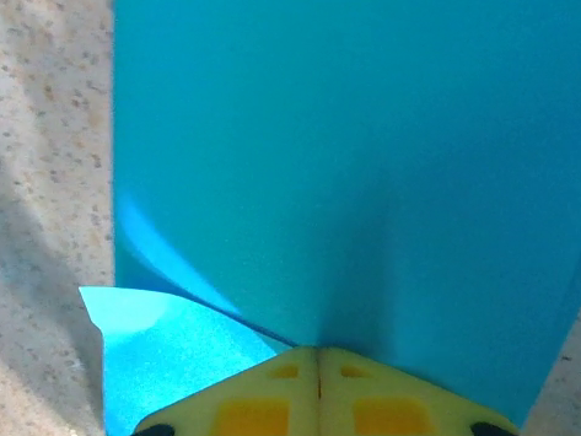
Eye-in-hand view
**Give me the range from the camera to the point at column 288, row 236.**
9.7 centimeters

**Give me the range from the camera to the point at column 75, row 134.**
13.2 centimeters

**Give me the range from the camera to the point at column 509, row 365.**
7.7 centimeters

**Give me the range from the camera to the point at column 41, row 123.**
14.0 centimeters

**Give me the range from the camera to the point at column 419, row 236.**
7.9 centimeters

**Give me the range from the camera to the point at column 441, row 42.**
6.8 centimeters

